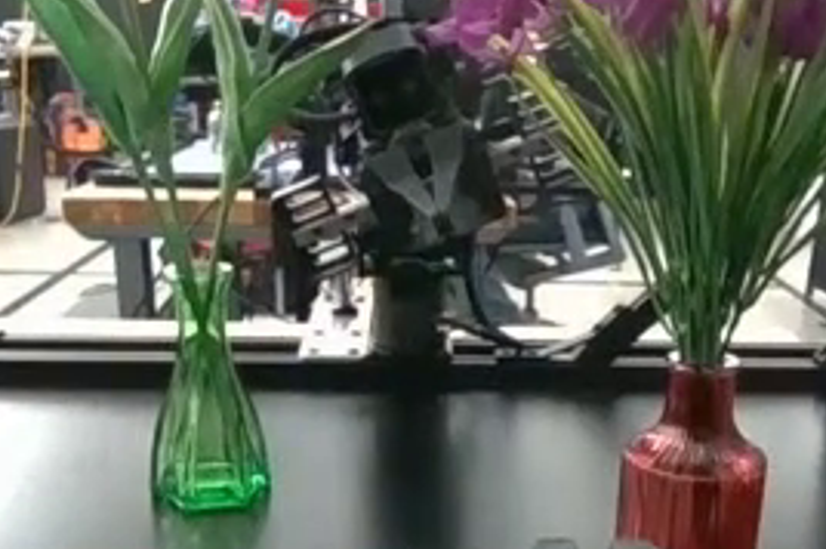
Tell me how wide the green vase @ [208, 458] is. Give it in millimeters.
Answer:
50 mm
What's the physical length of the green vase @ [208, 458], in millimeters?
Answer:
109 mm
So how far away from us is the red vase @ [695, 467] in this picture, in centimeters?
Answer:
40 cm
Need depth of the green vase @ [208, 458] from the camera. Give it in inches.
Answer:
22 in
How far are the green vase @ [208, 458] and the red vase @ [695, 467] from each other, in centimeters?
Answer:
29 cm
